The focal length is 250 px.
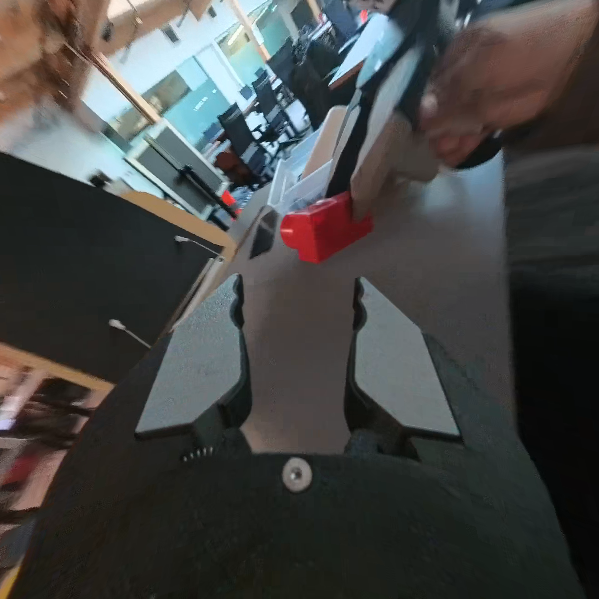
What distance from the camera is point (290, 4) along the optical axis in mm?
4792

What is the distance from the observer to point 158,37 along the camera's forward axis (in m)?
4.943

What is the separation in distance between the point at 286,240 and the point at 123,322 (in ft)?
1.145

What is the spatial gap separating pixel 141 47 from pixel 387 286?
24.053 feet

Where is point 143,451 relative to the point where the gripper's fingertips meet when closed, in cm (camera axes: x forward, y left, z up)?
(-9.5, 3.5, -4.9)

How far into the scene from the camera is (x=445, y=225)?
315 mm

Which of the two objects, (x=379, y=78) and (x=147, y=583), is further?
(x=379, y=78)

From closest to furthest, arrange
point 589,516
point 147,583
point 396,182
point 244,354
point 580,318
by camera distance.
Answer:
point 147,583 → point 244,354 → point 589,516 → point 580,318 → point 396,182

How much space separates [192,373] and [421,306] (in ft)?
0.838

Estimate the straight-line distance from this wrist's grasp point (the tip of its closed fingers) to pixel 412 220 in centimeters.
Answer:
27.7

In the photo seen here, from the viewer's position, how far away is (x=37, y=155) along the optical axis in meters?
4.948

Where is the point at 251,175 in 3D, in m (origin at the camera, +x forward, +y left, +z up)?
(2.761, 0.523, 1.366)

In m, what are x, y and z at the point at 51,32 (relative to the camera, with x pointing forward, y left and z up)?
(3.992, 3.947, 4.244)

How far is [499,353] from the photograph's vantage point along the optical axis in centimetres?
20.5

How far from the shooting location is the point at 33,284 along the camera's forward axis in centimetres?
37.3

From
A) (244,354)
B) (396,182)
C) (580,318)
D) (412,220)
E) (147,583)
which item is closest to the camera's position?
(147,583)

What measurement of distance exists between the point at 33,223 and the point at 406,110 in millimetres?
563

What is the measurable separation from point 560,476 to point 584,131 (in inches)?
9.71

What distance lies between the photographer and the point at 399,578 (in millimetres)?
38

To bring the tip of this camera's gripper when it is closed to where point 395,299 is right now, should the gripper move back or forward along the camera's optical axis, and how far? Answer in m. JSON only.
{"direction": "forward", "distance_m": 0.145}

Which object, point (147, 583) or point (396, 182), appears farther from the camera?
point (396, 182)

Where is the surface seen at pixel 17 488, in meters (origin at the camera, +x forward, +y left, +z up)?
(2.680, 3.002, -2.011)

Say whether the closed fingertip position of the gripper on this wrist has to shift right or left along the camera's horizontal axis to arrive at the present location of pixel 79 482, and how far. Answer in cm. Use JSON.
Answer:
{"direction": "left", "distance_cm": 4.5}

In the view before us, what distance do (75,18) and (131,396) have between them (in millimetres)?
6774

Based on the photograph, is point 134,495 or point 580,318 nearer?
point 134,495

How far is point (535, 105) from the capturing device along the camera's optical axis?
0.182 m

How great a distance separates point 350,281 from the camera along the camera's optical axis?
1.186ft
